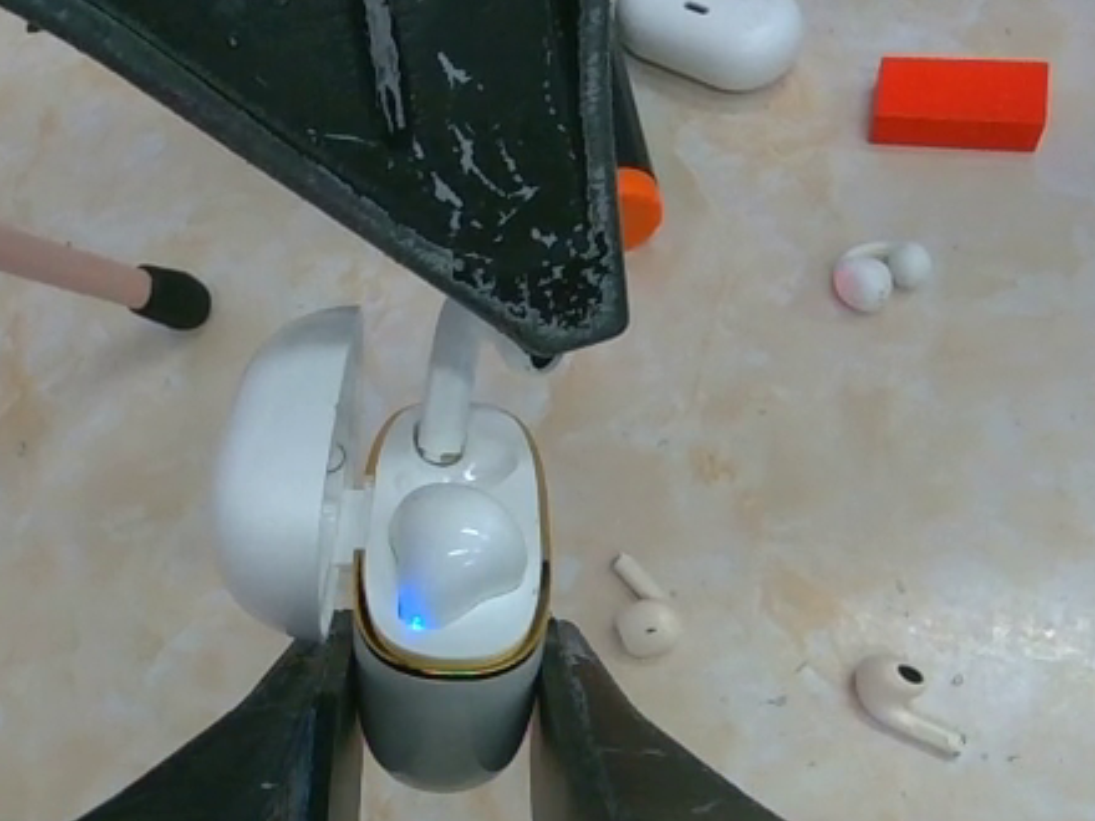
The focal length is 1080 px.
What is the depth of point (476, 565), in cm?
11.7
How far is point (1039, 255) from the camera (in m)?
0.323
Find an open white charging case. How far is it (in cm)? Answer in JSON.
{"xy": [446, 715], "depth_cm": 11.9}
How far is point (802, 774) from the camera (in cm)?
28.0
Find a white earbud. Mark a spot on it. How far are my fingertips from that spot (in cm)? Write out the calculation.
Where the fingertips would meet: at (443, 650), depth ≈ 14.9 cm
White earbud: at (459, 543), depth ≈ 11.8 cm
Forward = object depth − fingertip depth = 11.8 − 14.9 = -3.1 cm
Right of the fingertips ≈ 0.2 cm
Down from the fingertips ≈ -1.6 cm
Straight-line distance = √(forward² + right² + down²) = √((-3.1)² + 0.2² + (-1.6)²) = 3.5 cm
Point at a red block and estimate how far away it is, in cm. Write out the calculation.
Location: (959, 103)
Opposite edges: (873, 98), (1047, 107)
Size in pixels = √((1047 − 873)² + (107 − 98)²) = 174 px
Real size ≈ 5.1 cm
Depth = focal length × real size ÷ size in pixels = 1080 × 5.1 ÷ 174 = 31.7 cm
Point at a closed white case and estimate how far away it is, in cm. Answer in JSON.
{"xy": [708, 23], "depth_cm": 35.7}
